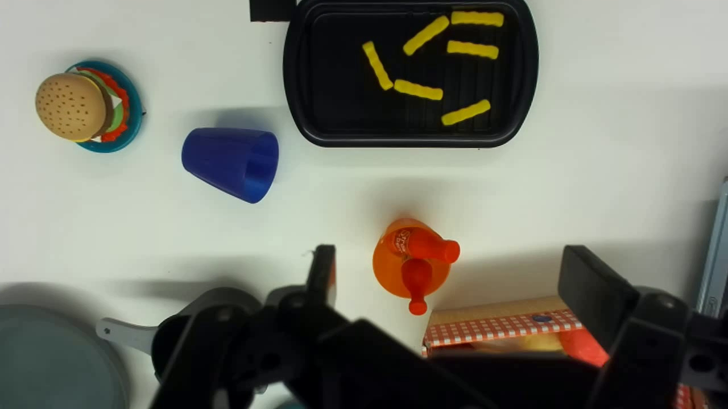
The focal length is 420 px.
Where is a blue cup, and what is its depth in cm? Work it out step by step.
Location: (222, 159)
Endpoints: (187, 136), (275, 174)
Size in the image = √((275 − 187)² + (174 − 136)²) = 96 px
True size ≈ 9.9 cm
Depth = focal length × true size ÷ size in the image = 420 × 9.9 ÷ 96 = 43.3 cm
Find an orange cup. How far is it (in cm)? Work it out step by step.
Location: (389, 273)
Endpoints: (376, 245), (443, 283)
Size in the image = √((443 − 376)² + (283 − 245)²) = 77 px
True size ≈ 7.8 cm
Depth = focal length × true size ÷ size in the image = 420 × 7.8 ÷ 77 = 42.5 cm
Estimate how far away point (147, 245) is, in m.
0.50
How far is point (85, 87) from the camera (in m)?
0.41
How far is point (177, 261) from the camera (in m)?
0.51
